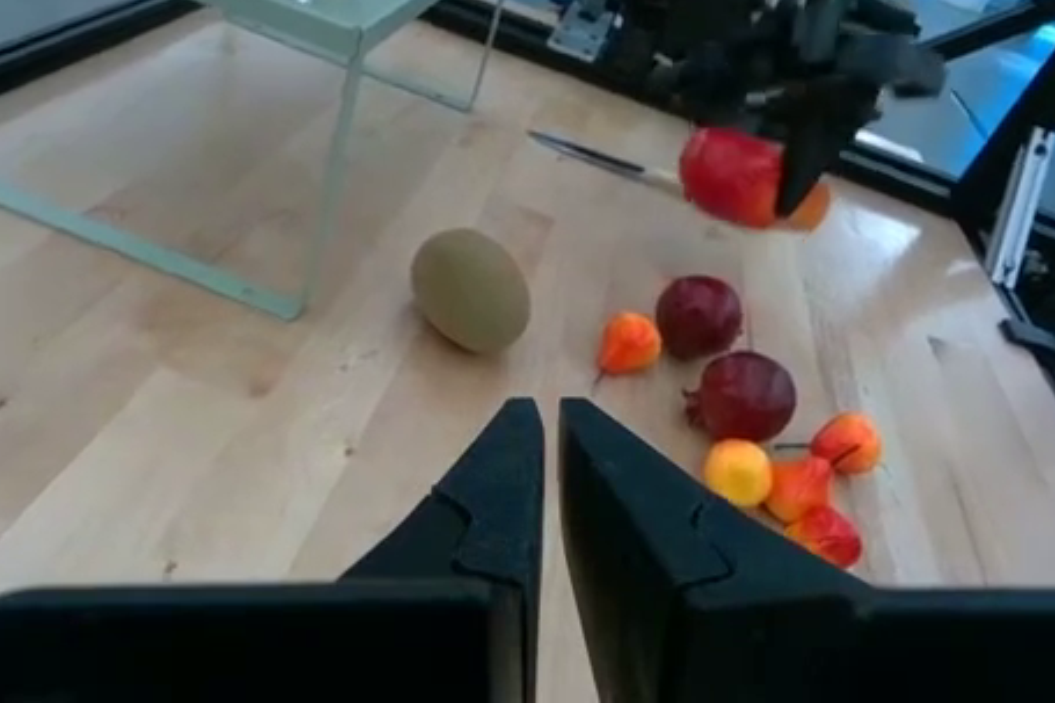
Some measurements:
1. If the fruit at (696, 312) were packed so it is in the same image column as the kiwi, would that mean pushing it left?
yes
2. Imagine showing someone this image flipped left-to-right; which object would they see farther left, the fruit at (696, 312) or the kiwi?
the fruit
